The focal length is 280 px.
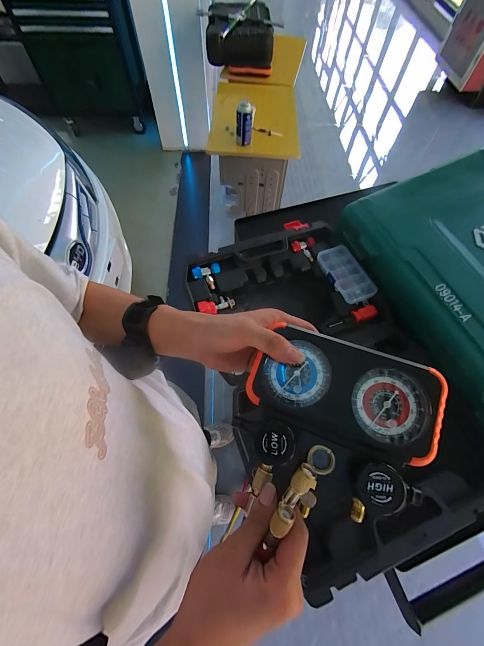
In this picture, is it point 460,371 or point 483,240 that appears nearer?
point 460,371

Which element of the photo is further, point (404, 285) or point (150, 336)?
point (404, 285)

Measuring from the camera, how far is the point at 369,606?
1194 millimetres

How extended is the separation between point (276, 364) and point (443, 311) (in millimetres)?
365

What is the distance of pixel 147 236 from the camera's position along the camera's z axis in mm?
2035

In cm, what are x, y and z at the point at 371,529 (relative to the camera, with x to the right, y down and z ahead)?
(17.0, 27.1, 36.8)

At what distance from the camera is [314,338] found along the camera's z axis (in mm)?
264

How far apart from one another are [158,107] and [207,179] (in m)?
0.615

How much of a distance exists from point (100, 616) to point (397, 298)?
1.847ft

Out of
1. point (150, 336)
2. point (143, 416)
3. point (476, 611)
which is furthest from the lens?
point (476, 611)

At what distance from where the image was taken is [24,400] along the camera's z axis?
16.7 cm

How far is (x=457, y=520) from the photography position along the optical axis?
367mm

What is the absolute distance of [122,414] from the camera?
0.246 m

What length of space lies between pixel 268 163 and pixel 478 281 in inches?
37.99

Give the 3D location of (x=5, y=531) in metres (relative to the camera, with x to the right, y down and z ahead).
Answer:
(-0.122, 0.107, 0.145)

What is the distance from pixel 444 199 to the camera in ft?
1.776

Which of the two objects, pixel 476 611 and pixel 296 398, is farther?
pixel 476 611

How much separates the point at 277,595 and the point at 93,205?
4.500 ft

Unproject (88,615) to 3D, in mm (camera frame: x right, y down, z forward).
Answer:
(-105, 201, 192)

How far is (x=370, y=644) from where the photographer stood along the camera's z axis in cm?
116.1

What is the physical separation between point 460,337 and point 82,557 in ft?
1.766

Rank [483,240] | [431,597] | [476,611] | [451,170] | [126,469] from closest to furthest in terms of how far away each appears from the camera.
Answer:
[126,469], [431,597], [483,240], [451,170], [476,611]

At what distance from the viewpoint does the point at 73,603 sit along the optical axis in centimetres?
17.4
